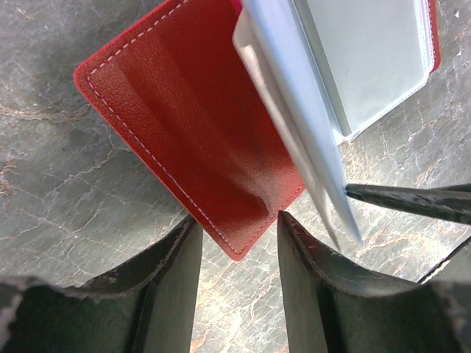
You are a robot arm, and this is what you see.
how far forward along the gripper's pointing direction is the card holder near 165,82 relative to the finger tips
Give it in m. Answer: 0.008 m
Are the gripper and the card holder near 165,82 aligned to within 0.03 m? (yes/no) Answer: no
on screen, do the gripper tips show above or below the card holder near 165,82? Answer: below
